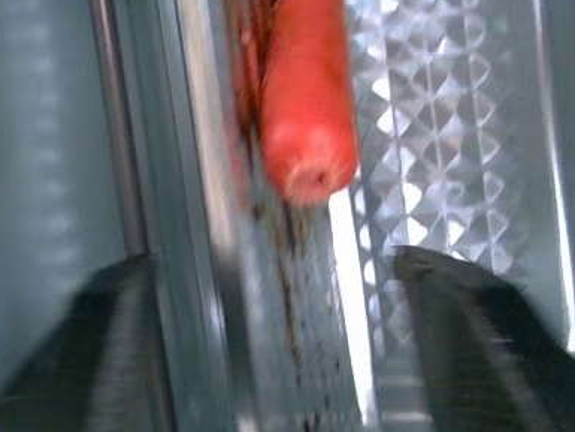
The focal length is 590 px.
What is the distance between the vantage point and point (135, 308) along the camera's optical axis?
0.079 meters

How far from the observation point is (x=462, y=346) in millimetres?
79

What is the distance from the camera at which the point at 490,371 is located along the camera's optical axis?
0.238ft

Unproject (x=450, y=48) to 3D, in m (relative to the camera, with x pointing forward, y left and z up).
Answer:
(0.284, -0.074, 0.078)

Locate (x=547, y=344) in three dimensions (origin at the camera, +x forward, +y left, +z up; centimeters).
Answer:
(7.3, -3.0, -1.5)

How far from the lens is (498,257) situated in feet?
0.945

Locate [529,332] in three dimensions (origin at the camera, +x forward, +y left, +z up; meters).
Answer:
(0.075, -0.029, -0.014)

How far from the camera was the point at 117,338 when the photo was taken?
0.072 metres

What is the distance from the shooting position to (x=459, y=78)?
0.284m

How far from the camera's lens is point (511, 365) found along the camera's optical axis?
0.071 metres

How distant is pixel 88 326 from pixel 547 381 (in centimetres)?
5.5

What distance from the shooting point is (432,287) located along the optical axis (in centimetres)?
9.1

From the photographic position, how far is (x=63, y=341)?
0.236 feet
